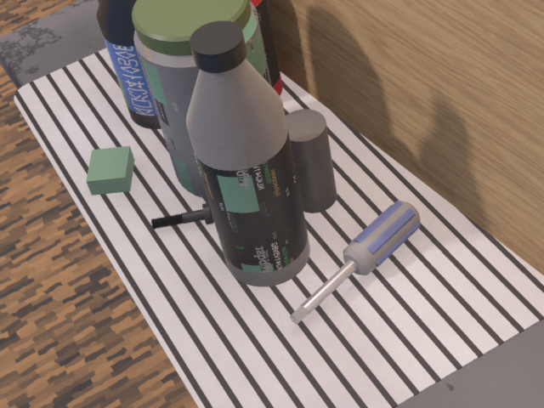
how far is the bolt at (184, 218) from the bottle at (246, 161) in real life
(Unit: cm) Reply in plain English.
Close to 13.8 cm.

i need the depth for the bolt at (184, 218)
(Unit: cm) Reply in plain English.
Estimated at 69.5 cm.

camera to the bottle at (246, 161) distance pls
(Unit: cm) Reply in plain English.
56.9 cm.

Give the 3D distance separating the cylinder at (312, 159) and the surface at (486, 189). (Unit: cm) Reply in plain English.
11.6 cm

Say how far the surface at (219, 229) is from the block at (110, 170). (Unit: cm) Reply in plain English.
Roughly 14.0 cm.

